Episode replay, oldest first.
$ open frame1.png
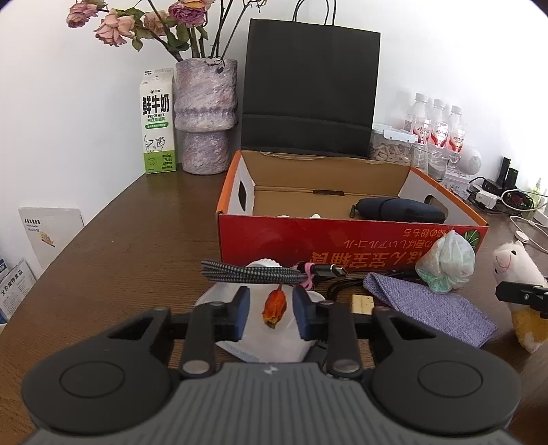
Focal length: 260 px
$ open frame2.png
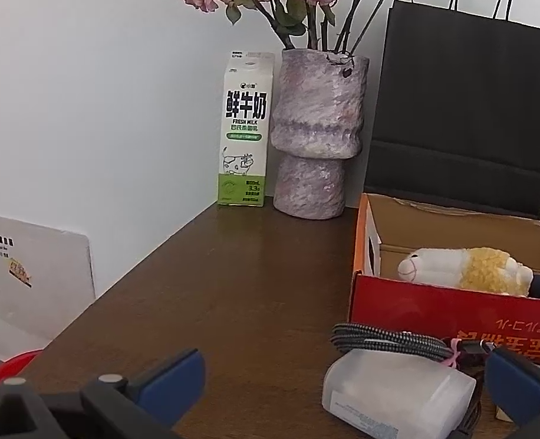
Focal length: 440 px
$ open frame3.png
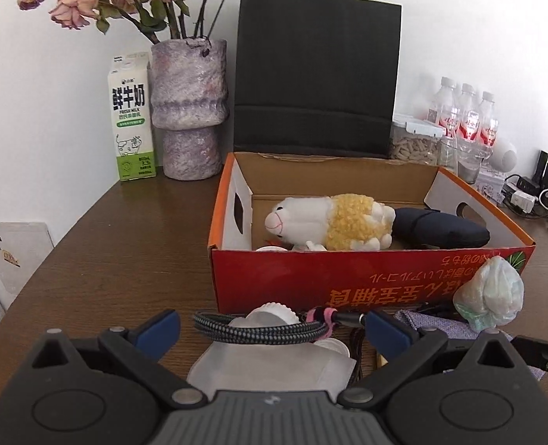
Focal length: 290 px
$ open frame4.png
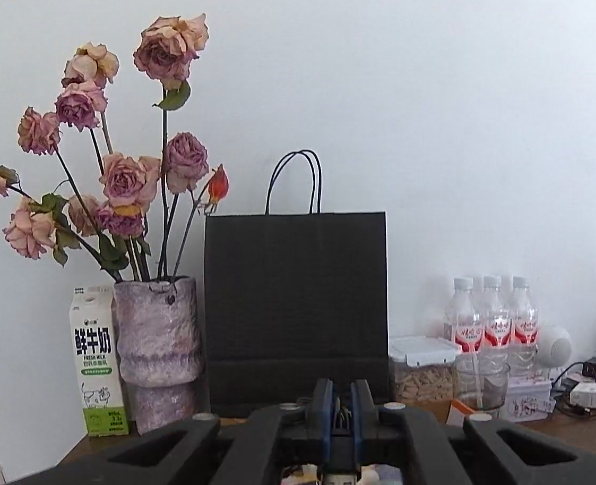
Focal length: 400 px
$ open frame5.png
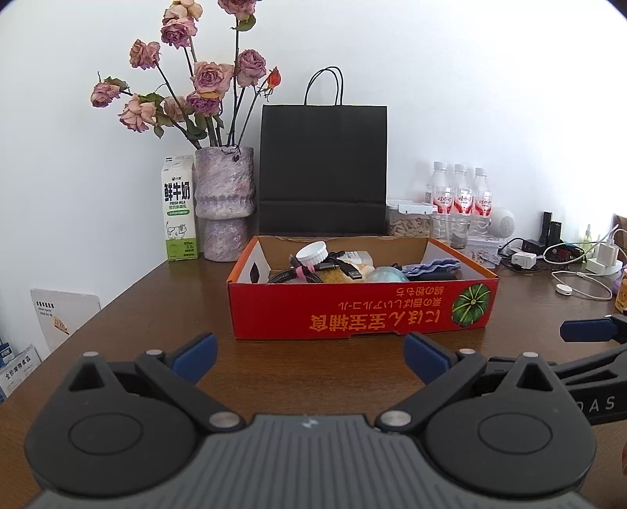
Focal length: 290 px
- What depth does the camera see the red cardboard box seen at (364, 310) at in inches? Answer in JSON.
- {"estimate_in": 12.1}
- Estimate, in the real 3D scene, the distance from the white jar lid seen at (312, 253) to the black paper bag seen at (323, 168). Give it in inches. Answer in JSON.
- {"estimate_in": 9.9}
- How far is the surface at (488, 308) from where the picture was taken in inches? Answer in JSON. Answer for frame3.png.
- {"estimate_in": 7.1}
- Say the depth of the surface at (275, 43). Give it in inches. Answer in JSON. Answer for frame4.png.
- {"estimate_in": 25.8}
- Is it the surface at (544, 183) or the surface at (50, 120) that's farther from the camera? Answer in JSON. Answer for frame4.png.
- {"estimate": "surface at (544, 183)"}
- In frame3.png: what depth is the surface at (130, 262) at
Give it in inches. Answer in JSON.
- {"estimate_in": 11.2}
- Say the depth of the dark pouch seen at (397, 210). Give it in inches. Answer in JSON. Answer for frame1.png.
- {"estimate_in": 11.9}
